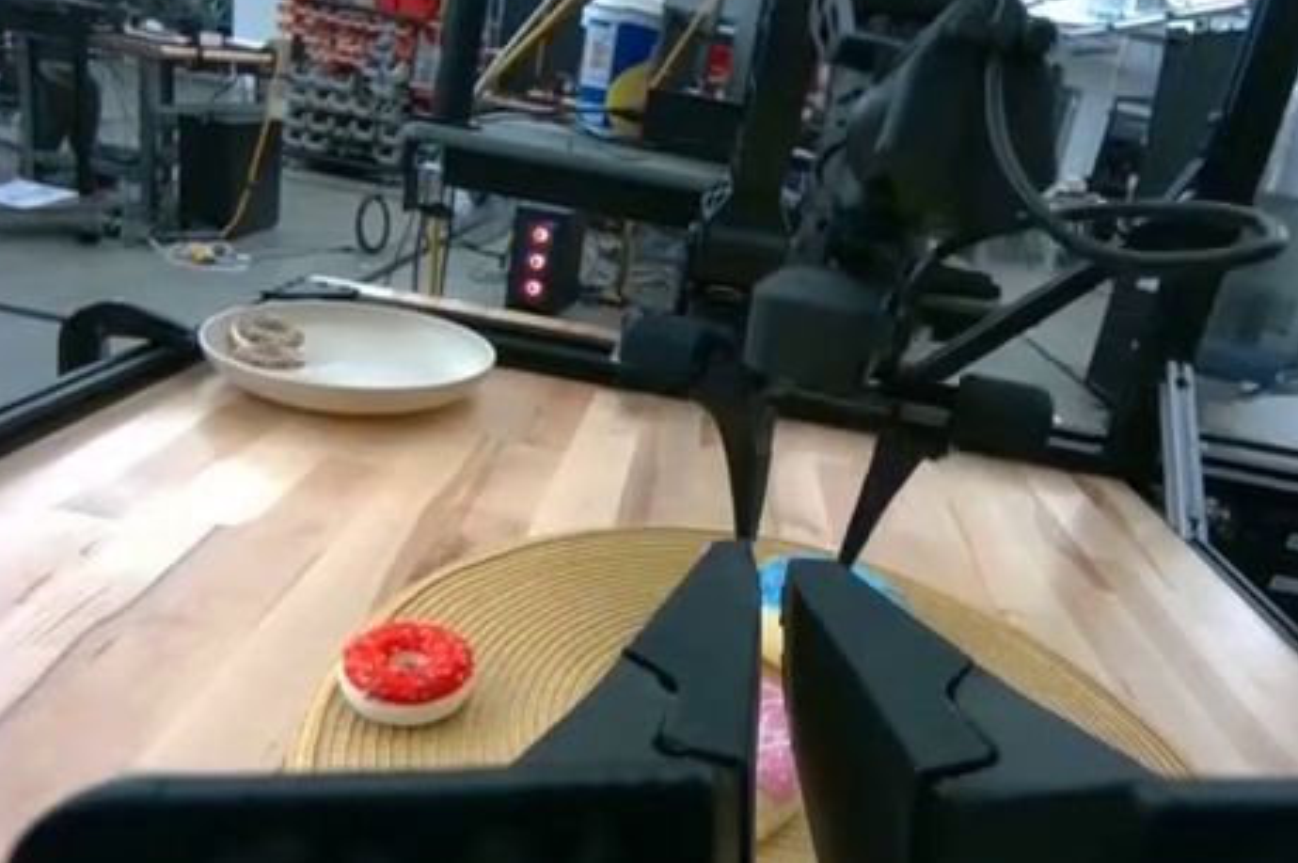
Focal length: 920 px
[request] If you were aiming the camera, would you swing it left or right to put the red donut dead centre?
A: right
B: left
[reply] B: left
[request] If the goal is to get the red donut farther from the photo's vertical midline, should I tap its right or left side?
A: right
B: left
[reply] A: right
